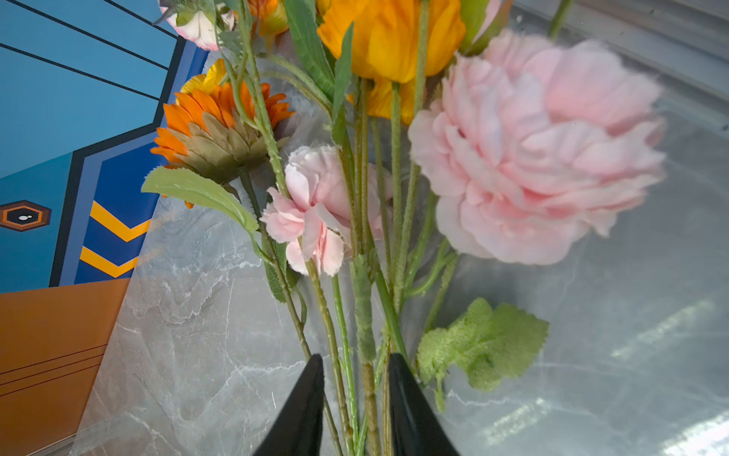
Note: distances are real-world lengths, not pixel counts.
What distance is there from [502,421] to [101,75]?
440mm

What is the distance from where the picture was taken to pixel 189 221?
0.297 metres

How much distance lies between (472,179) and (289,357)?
7.34 inches

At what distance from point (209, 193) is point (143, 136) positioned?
0.247m

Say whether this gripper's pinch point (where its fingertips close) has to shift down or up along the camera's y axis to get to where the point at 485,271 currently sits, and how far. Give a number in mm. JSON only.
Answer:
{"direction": "up", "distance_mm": 27}

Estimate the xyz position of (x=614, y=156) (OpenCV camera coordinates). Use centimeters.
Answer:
(6.9, -1.6, 6.8)

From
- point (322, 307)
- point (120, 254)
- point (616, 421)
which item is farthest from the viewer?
point (120, 254)

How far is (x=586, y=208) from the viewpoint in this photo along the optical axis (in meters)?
0.073

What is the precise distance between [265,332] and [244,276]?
52mm

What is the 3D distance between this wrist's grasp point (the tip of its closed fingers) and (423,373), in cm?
5.5

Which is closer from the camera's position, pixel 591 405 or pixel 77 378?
pixel 591 405

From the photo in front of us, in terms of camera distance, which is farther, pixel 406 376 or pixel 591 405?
pixel 591 405

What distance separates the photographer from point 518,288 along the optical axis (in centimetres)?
11.7

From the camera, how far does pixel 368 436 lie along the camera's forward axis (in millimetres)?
155

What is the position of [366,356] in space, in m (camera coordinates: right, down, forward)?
(0.006, 0.068, 0.136)

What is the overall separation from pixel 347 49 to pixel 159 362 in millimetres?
426

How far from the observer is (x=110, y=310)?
489 millimetres

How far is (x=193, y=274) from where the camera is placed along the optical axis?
290 mm

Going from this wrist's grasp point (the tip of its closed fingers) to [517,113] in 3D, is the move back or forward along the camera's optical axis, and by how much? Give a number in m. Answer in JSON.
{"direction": "back", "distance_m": 0.021}

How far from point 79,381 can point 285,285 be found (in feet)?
2.407

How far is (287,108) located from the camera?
0.665ft

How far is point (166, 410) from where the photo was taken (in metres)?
0.327

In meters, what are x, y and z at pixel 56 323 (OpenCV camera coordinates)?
(-0.511, 0.166, 0.435)

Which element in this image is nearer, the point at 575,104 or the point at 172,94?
the point at 575,104

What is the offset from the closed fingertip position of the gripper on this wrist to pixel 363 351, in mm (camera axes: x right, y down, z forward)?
(5, 15, 41)

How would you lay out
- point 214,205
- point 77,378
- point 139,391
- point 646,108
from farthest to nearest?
point 77,378 → point 139,391 → point 214,205 → point 646,108

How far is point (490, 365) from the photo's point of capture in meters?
0.114
